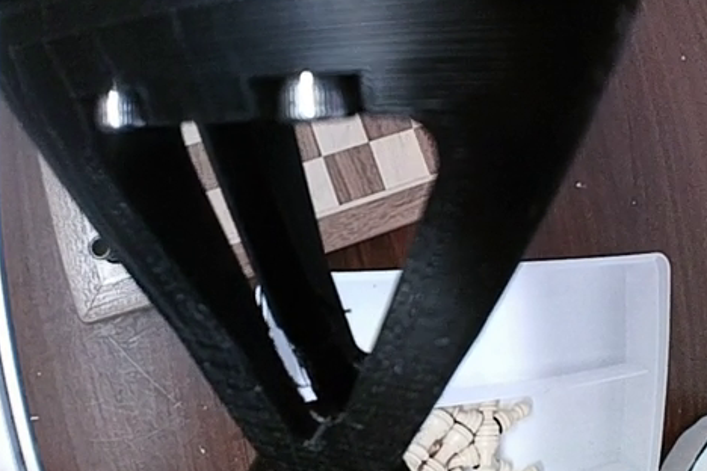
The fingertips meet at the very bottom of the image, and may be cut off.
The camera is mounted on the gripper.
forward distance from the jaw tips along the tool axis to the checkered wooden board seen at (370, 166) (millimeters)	224
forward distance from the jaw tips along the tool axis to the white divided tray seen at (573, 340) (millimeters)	191
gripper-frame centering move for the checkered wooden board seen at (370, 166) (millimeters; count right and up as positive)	[28, -21]
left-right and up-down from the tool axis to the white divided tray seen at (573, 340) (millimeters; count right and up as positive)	[176, -136]
